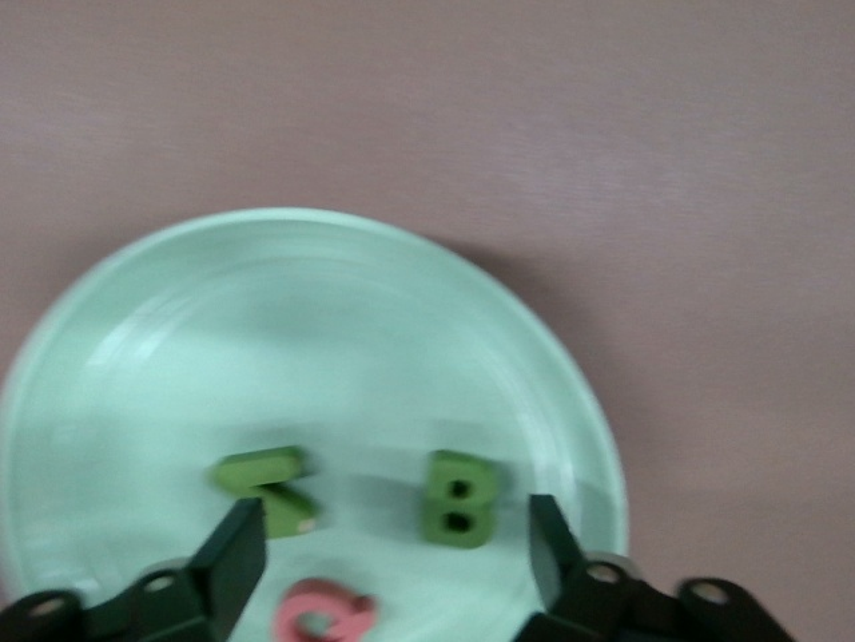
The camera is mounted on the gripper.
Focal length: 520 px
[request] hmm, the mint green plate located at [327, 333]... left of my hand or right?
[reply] Left
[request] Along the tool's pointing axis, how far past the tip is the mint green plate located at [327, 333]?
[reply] 1.2 cm
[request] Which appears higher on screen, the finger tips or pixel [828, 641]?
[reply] The finger tips
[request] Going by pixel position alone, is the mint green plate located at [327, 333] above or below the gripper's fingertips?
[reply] Above
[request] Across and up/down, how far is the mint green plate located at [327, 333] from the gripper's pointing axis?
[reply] Left by 2.3 cm, then up by 5.5 cm
